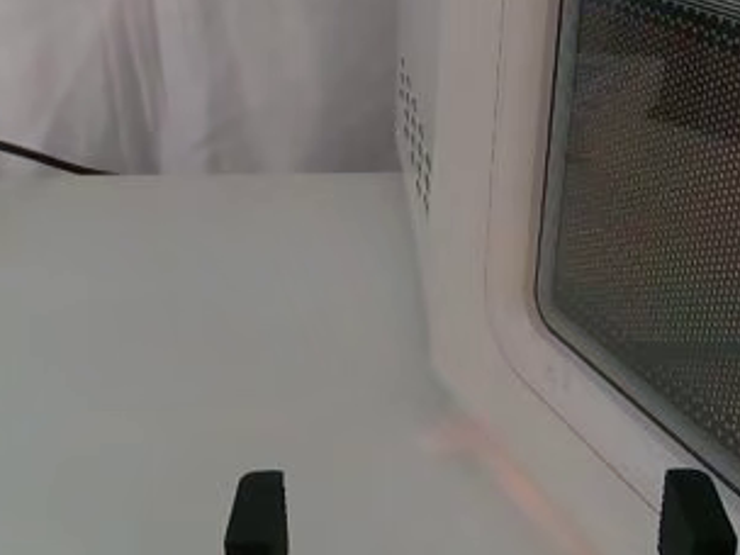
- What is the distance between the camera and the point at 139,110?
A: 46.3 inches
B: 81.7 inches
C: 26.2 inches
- C
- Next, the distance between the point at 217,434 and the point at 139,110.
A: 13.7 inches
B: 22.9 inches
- A
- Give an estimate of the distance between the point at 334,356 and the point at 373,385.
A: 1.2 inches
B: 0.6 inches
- A
